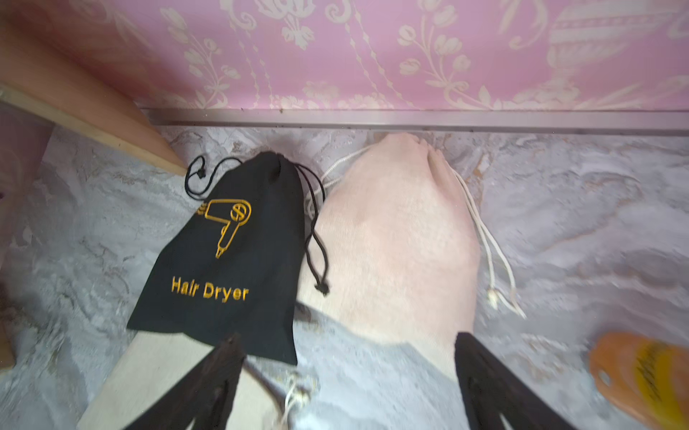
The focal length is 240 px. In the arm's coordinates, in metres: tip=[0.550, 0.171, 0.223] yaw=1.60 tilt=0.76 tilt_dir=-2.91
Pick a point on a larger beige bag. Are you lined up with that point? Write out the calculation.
Larger beige bag: pixel (395, 230)
Going straight down, the gripper lands at: (374, 311)
Gap right in the picture ≈ 0.024 m
Gap up in the picture ≈ 0.070 m
Picture right, in the arm's axes = (cos(yaw), sin(yaw)) = (cos(1.60), sin(1.60)) = (-0.029, 1.000)
Picture up, in the arm's axes = (-sin(yaw), cos(yaw)) = (-1.000, -0.029)
Move = gap right × picture right + gap up × picture up = 0.024 × (-0.029, 1.000) + 0.070 × (-1.000, -0.029) = (-0.071, 0.022) m
New position = tip + move = (0.550, 0.171) + (-0.071, 0.022) = (0.479, 0.193) m
Distance to move = √((-0.071)² + 0.022²) = 0.074 m
Lined up (within 0.02 m)? 0.074 ≥ 0.02, so no
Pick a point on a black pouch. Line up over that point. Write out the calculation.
Black pouch: pixel (221, 284)
Going straight down, the gripper lands at: (374, 311)
Gap right in the picture ≈ -0.163 m
Gap up in the picture ≈ 0.022 m
Picture right, in the arm's axes = (cos(yaw), sin(yaw)) = (cos(1.60), sin(1.60)) = (-0.029, 1.000)
Picture up, in the arm's axes = (-sin(yaw), cos(yaw)) = (-1.000, -0.029)
Move = gap right × picture right + gap up × picture up = -0.163 × (-0.029, 1.000) + 0.022 × (-1.000, -0.029) = (-0.017, -0.164) m
New position = tip + move = (0.550, 0.171) + (-0.017, -0.164) = (0.533, 0.007) m
Distance to move = √((-0.017)² + (-0.164)²) = 0.165 m
Already lined up (within 0.02 m)? 0.165 ≥ 0.02, so no
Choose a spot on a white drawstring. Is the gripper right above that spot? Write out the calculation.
White drawstring: pixel (496, 296)
Going straight down, the gripper lands at: (374, 311)
Gap right in the picture ≈ 0.127 m
Gap up in the picture ≈ 0.012 m
Picture right, in the arm's axes = (cos(yaw), sin(yaw)) = (cos(1.60), sin(1.60)) = (-0.029, 1.000)
Picture up, in the arm's axes = (-sin(yaw), cos(yaw)) = (-1.000, -0.029)
Move = gap right × picture right + gap up × picture up = 0.127 × (-0.029, 1.000) + 0.012 × (-1.000, -0.029) = (-0.016, 0.127) m
New position = tip + move = (0.550, 0.171) + (-0.016, 0.127) = (0.534, 0.298) m
Distance to move = √((-0.016)² + 0.127²) = 0.128 m
Lined up (within 0.02 m)? 0.128 ≥ 0.02, so no
